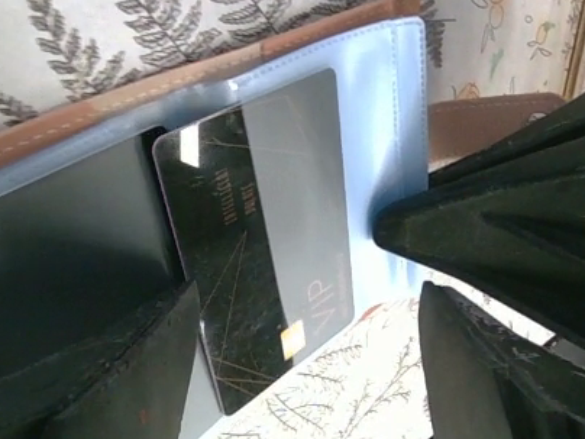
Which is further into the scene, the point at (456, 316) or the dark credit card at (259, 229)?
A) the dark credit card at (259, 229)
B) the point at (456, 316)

A

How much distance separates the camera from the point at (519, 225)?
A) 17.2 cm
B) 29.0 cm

A

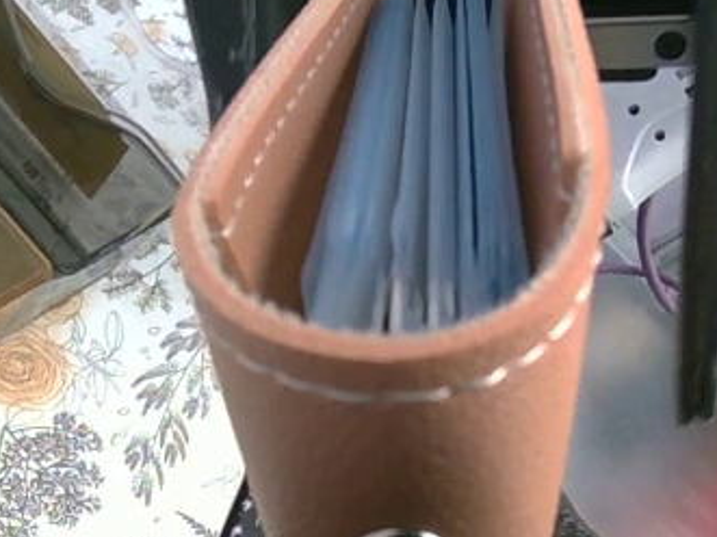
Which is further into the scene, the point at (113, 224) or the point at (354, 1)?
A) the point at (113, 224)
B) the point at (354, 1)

A

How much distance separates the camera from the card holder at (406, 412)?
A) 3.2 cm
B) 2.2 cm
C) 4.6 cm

C

